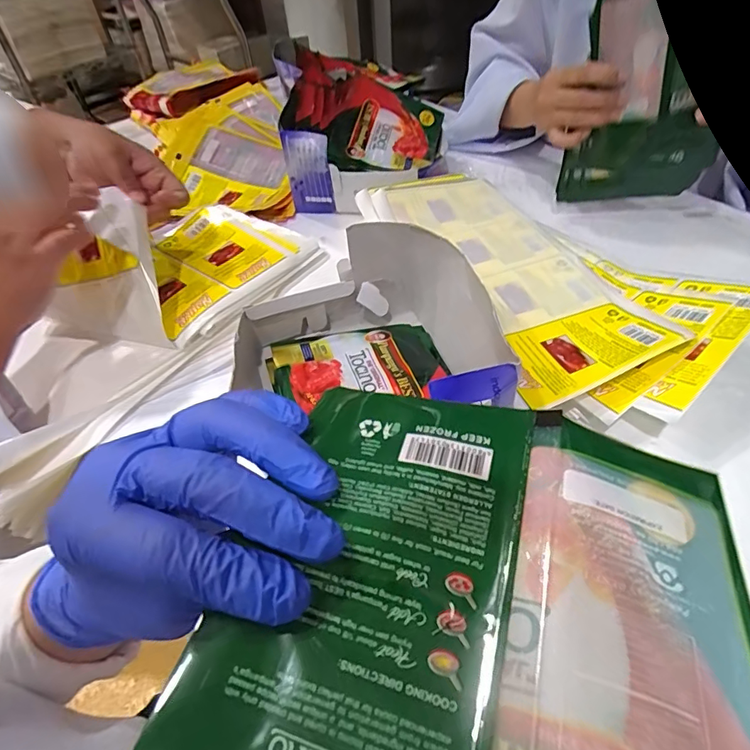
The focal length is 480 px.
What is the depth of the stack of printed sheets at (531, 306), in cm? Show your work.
Endpoints: (366, 191), (619, 375)
True size ≈ 32.2 cm
Apparent size = √((619 − 366)² + (375 − 191)²) = 313 px
Distance from the camera = focal length × true size / apparent size = 480 × 32.2 / 313 = 49.4 cm
